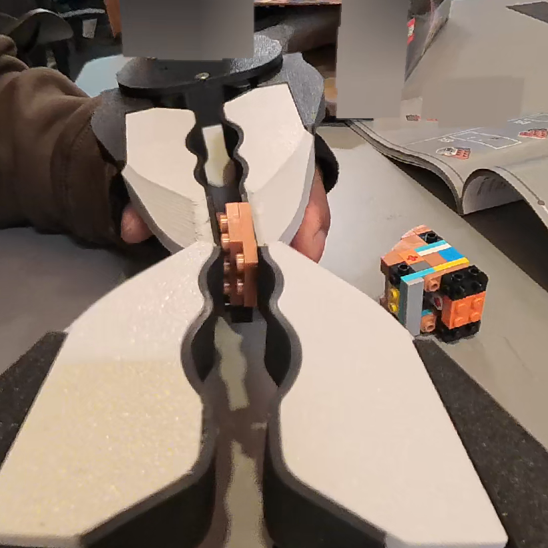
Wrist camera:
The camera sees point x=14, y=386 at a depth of 0.082 m.
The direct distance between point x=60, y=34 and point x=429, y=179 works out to 0.426 m.
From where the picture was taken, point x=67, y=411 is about 0.078 m away.
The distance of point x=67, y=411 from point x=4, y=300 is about 0.267 m.
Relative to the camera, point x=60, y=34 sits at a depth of 0.561 m.
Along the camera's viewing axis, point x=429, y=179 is 0.377 m out.
